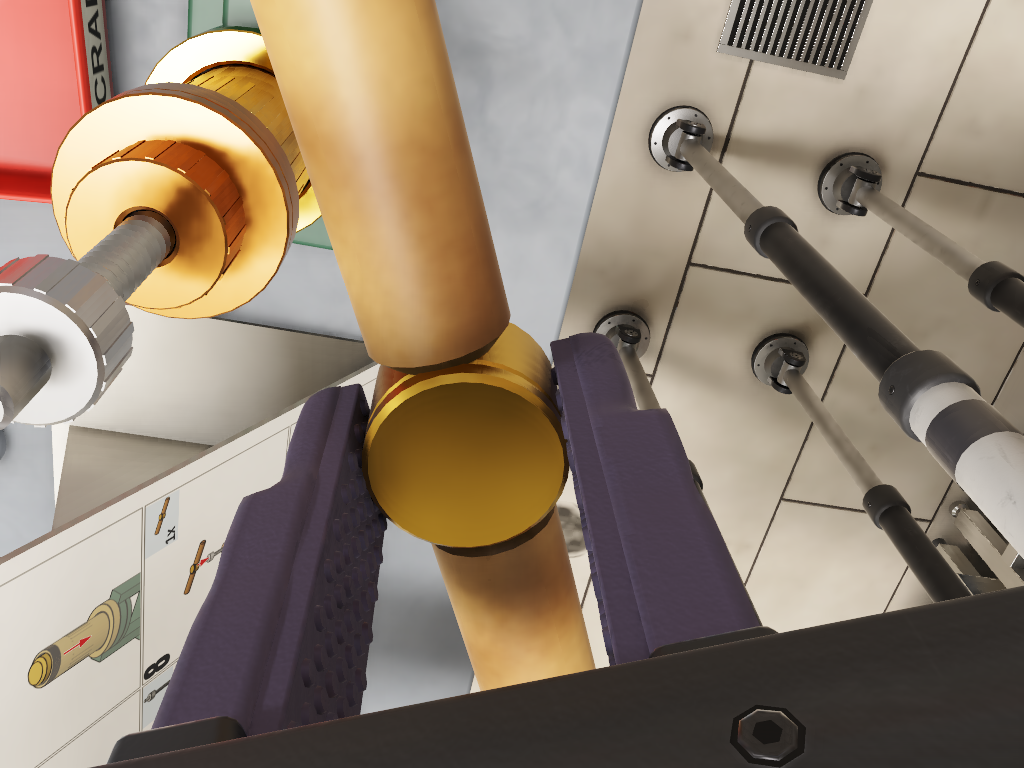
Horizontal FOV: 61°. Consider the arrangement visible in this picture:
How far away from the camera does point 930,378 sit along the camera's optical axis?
1.954 ft

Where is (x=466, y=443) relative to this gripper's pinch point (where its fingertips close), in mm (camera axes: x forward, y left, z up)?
(-21, -1, -4)

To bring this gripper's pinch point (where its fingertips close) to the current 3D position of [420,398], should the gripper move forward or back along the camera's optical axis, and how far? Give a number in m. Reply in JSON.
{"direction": "back", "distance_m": 0.025}

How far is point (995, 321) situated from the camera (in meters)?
1.496

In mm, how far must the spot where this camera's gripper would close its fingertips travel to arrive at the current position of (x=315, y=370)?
363

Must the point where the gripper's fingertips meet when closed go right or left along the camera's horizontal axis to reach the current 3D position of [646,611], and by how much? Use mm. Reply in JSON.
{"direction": "right", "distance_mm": 21}

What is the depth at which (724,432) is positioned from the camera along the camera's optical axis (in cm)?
157.5

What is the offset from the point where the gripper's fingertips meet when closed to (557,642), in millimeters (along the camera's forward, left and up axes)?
(3, -16, -41)

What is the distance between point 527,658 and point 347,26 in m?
0.106

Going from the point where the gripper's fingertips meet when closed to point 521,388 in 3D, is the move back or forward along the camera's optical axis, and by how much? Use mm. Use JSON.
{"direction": "back", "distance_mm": 24}

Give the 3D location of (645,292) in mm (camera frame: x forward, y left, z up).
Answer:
(1441, -220, 151)

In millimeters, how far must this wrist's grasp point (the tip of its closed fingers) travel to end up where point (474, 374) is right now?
26

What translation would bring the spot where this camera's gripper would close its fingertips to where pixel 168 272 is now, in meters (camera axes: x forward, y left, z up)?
(0.084, 0.086, 0.035)

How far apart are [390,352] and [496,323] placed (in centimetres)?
1.6

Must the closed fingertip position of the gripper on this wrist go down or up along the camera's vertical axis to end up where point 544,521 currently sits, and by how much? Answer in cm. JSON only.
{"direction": "down", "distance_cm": 1.9}

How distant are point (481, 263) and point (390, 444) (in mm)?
30

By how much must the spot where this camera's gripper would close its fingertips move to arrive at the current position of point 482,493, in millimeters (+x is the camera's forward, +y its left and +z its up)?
(-17, -3, -12)

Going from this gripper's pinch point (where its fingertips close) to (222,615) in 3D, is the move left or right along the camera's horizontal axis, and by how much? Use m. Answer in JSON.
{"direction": "left", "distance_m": 0.025}

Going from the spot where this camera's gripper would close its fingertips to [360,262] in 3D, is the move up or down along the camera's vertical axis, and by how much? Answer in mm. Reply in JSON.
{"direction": "up", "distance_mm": 21}

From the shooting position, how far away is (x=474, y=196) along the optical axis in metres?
0.122
